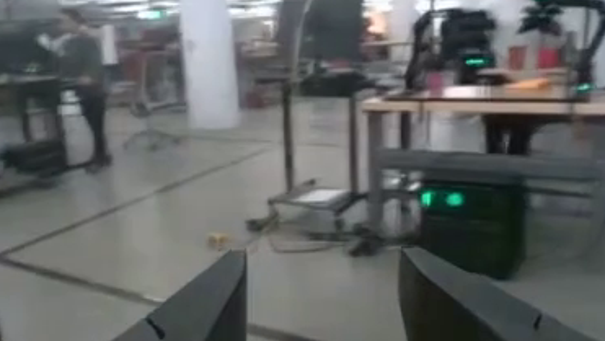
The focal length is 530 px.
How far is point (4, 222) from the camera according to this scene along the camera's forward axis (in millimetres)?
3728

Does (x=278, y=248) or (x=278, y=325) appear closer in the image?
(x=278, y=325)

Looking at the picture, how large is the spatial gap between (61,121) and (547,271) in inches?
166.36

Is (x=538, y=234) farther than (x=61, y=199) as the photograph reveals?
No

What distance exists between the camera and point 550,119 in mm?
2902

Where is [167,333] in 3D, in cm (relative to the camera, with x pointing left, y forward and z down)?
(1.8, 6.9, 2.1)

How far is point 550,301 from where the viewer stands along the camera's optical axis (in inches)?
97.84

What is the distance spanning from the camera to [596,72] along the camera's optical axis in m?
2.91

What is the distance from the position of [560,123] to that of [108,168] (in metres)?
3.96

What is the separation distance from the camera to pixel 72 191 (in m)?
4.38

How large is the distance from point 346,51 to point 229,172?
196.3 centimetres

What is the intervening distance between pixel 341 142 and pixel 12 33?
313.8cm

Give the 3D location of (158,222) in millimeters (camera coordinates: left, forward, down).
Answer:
(1005, 3652, 364)

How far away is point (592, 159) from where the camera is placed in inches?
104.66

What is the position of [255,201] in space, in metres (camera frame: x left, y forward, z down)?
(0.364, 4.010, 0.235)

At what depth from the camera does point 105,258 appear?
3100 mm

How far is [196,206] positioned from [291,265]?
4.164 ft

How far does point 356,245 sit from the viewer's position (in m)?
3.12

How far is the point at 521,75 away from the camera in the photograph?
9.400 ft

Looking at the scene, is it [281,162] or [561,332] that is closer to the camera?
[561,332]

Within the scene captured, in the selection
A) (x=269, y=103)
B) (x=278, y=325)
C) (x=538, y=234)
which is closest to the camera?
(x=278, y=325)

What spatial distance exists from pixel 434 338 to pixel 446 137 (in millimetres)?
3502

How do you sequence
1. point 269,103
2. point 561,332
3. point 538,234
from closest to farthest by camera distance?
point 561,332 → point 538,234 → point 269,103
